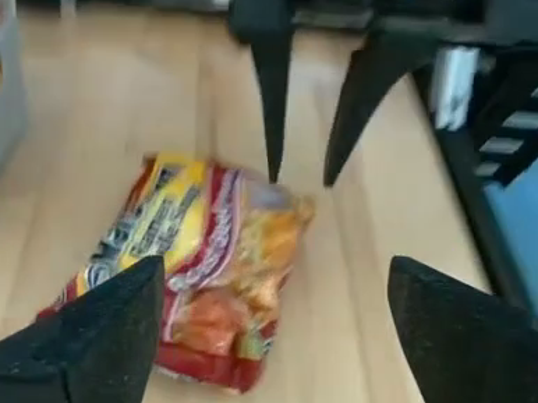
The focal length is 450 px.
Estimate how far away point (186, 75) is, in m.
0.357
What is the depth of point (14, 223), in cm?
26.0
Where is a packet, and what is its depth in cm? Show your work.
Location: (208, 218)
Endpoints: (111, 228), (278, 303)
Apparent size = √((278 - 111)² + (303 - 228)²) = 183 px
Actual size ≈ 9.4 cm
Distance from the camera = focal length × actual size / apparent size = 450 × 9.4 / 183 = 23.1 cm
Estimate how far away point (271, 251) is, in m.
0.233
